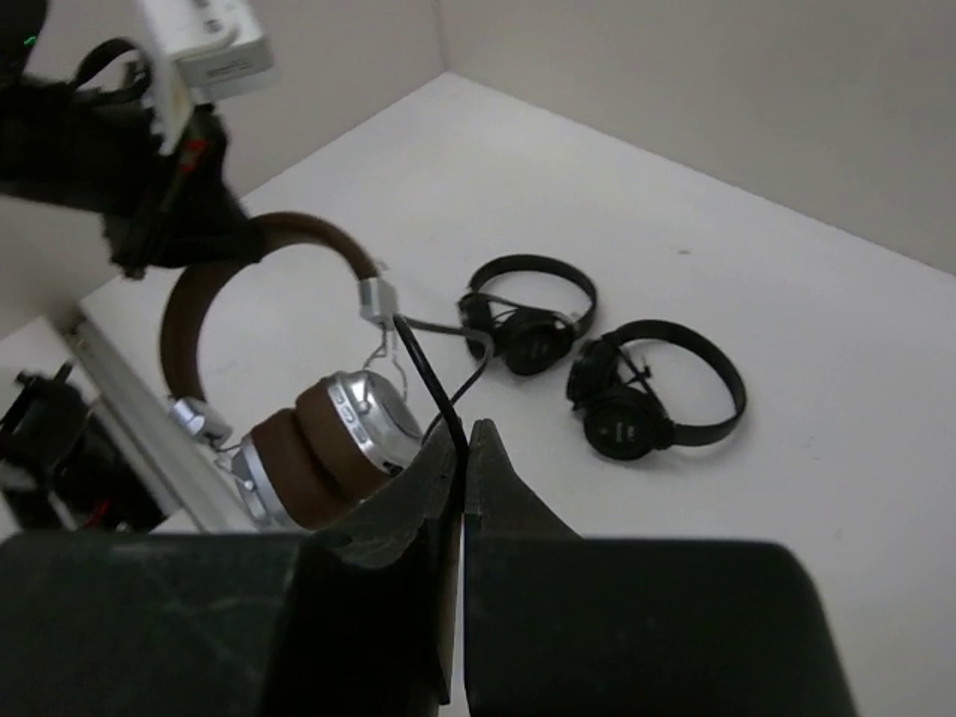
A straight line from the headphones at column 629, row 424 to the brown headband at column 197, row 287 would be 36.2 cm long.
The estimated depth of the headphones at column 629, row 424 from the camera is 52.3 cm.
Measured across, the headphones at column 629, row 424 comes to 16.9 cm.
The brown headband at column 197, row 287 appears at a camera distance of 38.4 cm.
